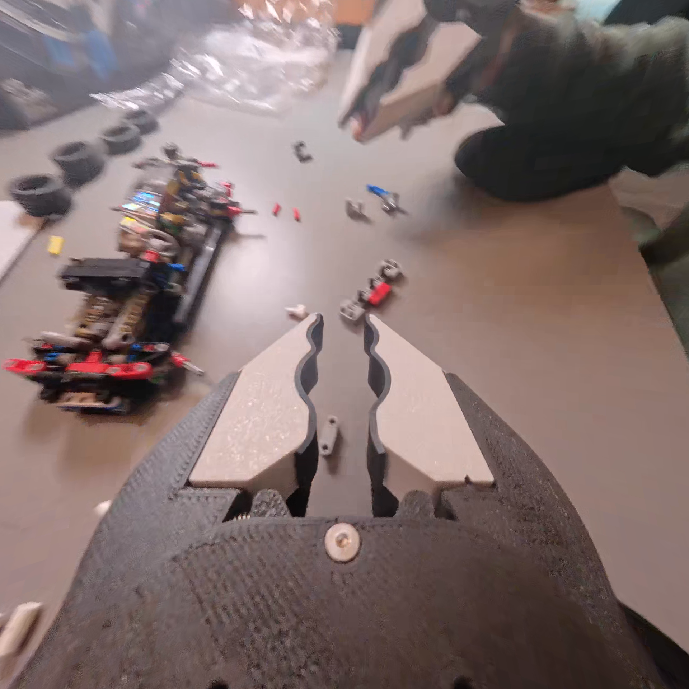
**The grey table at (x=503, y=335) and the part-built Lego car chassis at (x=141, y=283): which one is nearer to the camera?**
part-built Lego car chassis

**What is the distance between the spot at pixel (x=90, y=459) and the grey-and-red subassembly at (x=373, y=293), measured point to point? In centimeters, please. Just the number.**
21.4

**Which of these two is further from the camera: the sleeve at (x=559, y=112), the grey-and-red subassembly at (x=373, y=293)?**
sleeve

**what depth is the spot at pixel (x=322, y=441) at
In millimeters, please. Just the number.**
174

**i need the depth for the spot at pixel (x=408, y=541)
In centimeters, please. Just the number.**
5.0

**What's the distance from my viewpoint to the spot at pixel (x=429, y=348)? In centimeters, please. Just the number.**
21.4

